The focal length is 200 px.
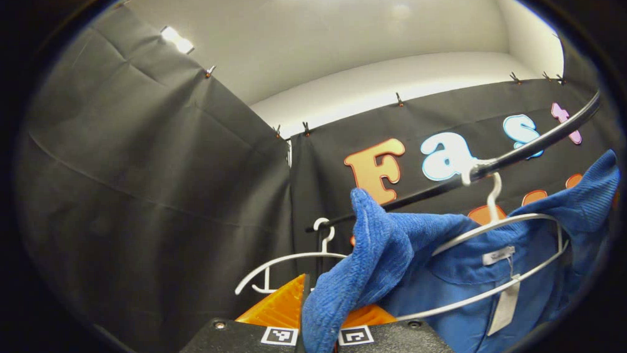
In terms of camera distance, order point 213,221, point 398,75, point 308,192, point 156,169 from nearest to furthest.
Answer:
1. point 156,169
2. point 213,221
3. point 308,192
4. point 398,75

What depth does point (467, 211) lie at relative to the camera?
51.3 cm

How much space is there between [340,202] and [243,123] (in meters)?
0.61

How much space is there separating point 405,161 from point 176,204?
0.83m

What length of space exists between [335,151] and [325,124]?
0.26m

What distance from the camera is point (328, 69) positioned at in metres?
1.90

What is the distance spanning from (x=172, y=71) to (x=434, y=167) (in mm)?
1077

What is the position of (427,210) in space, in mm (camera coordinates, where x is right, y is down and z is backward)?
(393, 133, -605)

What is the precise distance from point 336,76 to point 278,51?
2.446 ft

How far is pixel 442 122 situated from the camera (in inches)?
28.46

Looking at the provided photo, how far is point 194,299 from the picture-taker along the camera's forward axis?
0.39m

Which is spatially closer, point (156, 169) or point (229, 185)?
point (156, 169)

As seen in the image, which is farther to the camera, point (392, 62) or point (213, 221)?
point (392, 62)

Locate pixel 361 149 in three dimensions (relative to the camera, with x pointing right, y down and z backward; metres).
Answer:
(0.225, -0.141, -0.902)

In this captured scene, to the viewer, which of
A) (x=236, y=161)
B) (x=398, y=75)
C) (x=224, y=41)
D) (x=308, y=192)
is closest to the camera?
(x=236, y=161)

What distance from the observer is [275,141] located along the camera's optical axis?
43.55 inches

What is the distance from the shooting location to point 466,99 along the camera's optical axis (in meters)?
0.69

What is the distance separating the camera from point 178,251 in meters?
0.42

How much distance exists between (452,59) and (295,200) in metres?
2.08

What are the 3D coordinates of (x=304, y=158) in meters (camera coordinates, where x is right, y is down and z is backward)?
(-0.051, -0.117, -1.107)

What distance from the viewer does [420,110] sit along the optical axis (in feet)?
2.69

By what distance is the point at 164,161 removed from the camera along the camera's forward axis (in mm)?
463

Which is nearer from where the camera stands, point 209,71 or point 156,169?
point 156,169
